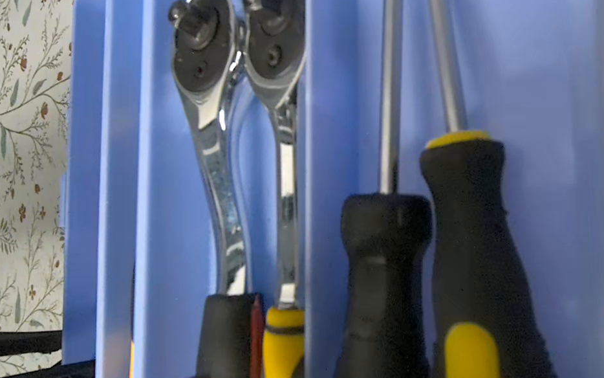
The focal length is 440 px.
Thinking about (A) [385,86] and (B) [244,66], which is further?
(B) [244,66]

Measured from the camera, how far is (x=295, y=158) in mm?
122

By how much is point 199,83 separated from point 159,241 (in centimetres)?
4.7

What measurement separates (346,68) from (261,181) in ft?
0.143

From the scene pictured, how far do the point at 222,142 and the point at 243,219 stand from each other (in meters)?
0.023

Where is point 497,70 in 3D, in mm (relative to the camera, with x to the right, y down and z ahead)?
(44, -25, 89)

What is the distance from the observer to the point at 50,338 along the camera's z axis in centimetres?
30.4

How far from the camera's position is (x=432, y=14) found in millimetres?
97

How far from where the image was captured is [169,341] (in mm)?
148

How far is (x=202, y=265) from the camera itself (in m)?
0.156

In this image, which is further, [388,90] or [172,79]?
[172,79]

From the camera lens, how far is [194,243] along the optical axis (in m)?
0.154

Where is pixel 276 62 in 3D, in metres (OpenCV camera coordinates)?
(-0.006, -0.033, 0.123)

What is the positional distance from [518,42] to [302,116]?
0.058 meters

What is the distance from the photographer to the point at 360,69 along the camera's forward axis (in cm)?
11.3

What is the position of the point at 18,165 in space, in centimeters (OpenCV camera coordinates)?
(-29.1, -2.7, 54.3)

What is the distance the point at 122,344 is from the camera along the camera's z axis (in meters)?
0.205

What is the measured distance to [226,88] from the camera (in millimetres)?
137

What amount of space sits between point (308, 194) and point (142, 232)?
2.65 inches

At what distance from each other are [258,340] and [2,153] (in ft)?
1.820
